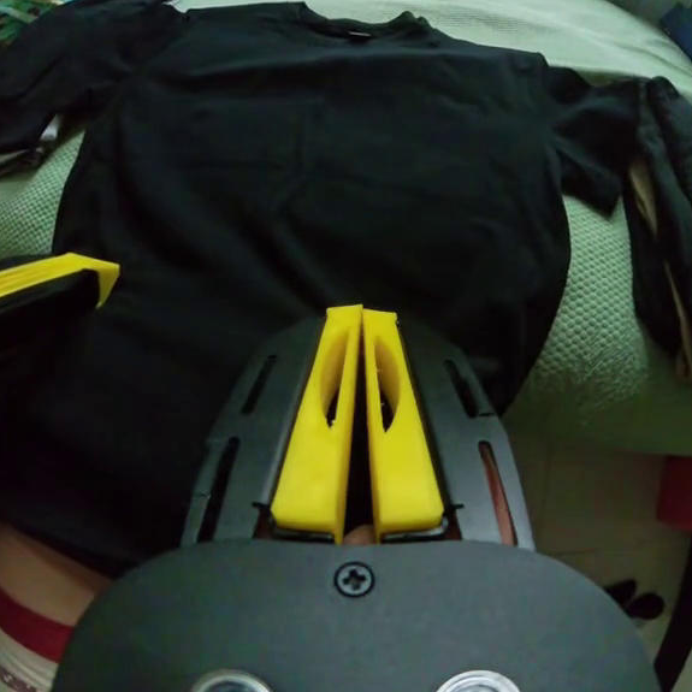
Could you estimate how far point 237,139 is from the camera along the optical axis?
0.264 meters

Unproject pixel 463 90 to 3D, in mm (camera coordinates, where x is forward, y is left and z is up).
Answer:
(281, -123, 270)

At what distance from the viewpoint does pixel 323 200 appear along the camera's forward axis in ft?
0.808

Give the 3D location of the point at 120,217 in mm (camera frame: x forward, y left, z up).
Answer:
(248, 201, 110)

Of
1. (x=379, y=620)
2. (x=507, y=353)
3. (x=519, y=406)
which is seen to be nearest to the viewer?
(x=379, y=620)

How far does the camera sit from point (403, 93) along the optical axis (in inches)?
10.94

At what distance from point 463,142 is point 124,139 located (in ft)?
1.124

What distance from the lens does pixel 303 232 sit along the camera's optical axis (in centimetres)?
24.0

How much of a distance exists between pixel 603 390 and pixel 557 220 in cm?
15.5

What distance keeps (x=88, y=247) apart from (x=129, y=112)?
0.172 meters

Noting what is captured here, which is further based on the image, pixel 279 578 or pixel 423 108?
pixel 423 108

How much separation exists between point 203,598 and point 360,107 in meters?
0.355

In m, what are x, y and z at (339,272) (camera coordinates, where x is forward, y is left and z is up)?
(0.234, 0.005, 0.052)

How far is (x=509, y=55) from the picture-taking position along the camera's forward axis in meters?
0.295

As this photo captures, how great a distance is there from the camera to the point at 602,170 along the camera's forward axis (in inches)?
10.25

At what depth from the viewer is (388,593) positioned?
0.151 feet

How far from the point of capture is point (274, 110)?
0.896 feet

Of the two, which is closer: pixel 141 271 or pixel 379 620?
pixel 379 620

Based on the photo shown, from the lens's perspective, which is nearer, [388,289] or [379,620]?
[379,620]

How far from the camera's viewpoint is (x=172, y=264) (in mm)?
237

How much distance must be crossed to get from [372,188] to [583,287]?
0.196m

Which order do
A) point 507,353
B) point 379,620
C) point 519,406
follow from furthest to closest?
point 519,406, point 507,353, point 379,620

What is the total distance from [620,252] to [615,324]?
7.6cm
